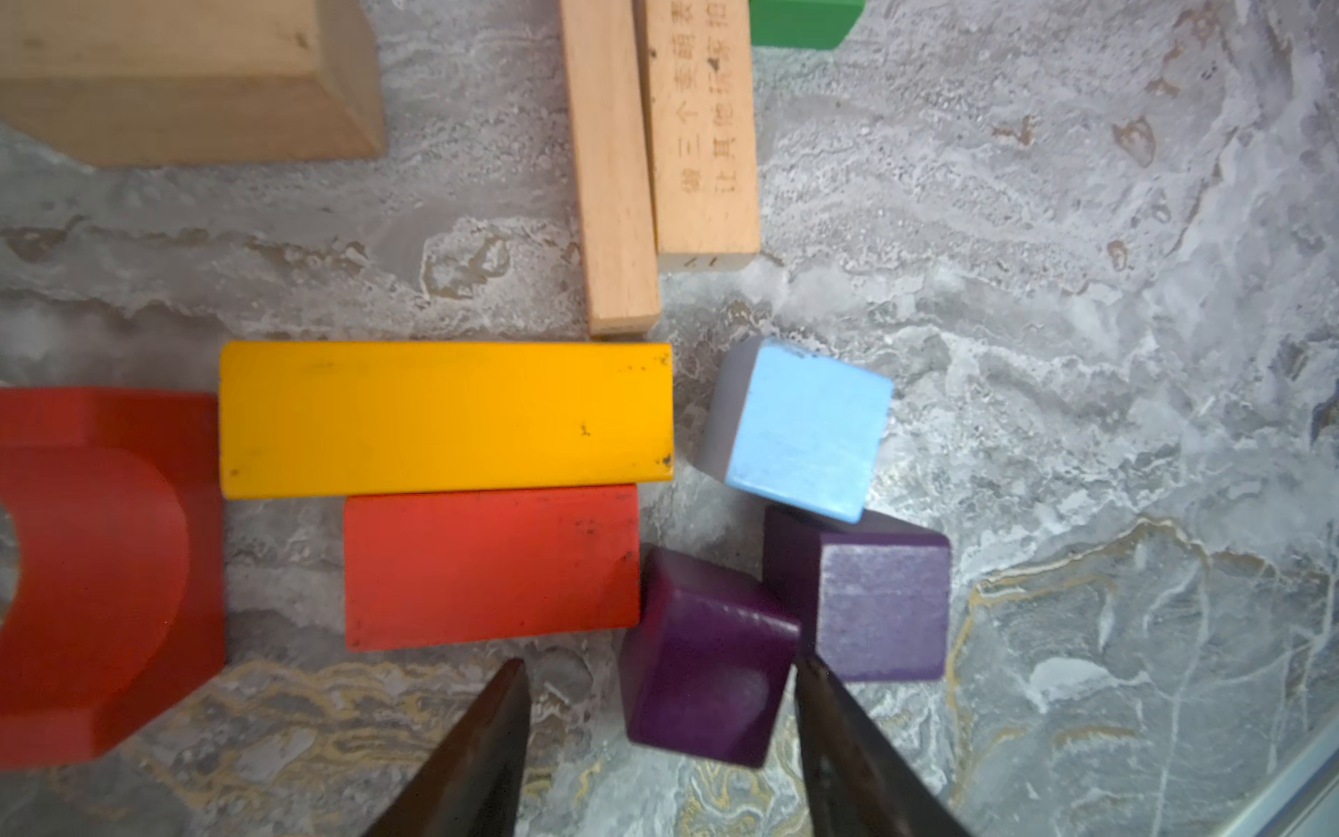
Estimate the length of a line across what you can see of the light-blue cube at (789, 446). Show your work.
Physical span ≈ 2.9 cm
Opposite edges: (774, 499), (817, 355)
Apparent span = √((817 − 774)² + (499 − 355)²) = 150 px
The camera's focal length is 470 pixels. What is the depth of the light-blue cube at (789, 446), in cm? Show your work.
Depth = focal length × physical span / apparent span = 470 × 2.9 / 150 = 9.1 cm
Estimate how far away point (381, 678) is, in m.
0.110
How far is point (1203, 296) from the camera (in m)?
0.148
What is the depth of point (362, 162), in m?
0.110
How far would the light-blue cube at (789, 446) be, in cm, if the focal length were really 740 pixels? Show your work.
Depth = focal length × physical span / apparent span = 740 × 2.9 / 150 = 14.3 cm
